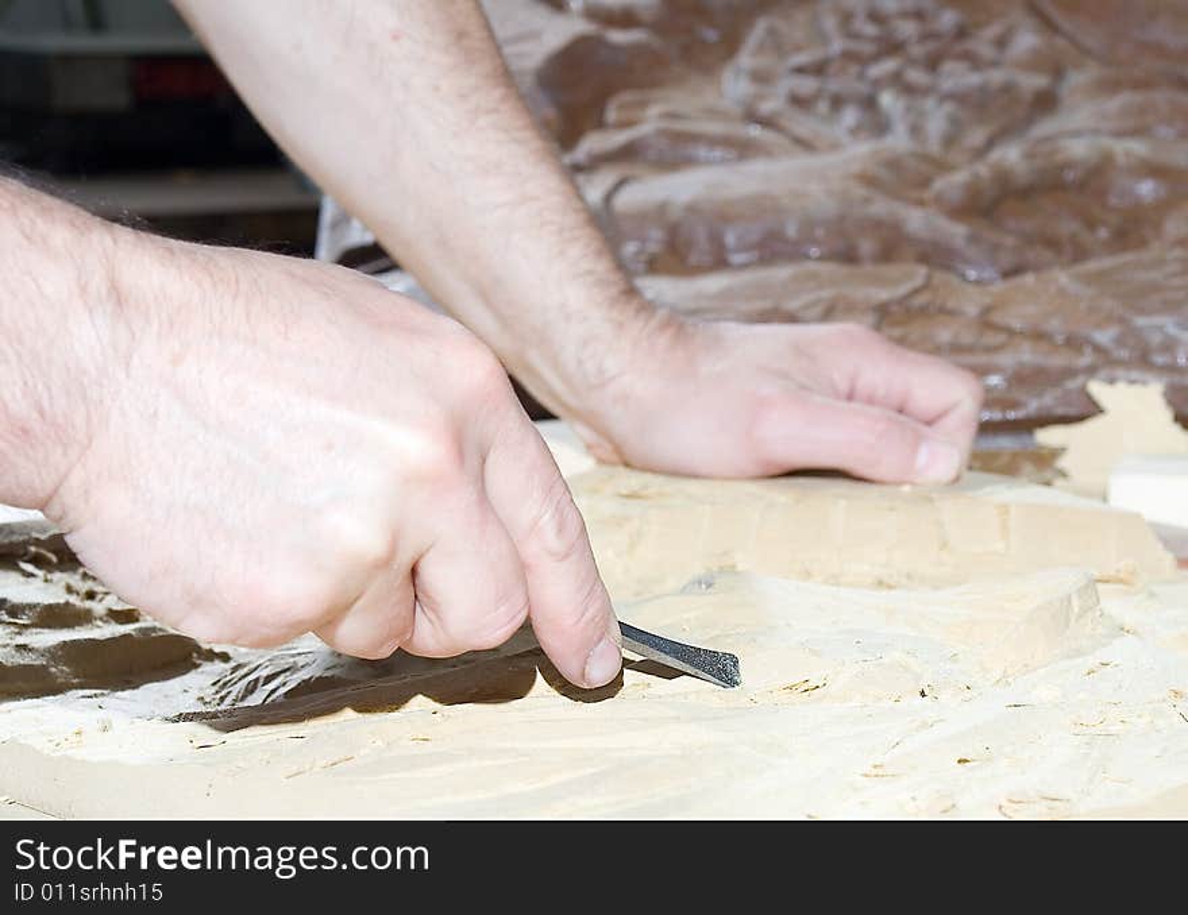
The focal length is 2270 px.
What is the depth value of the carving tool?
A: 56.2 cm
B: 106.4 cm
A: 56.2 cm
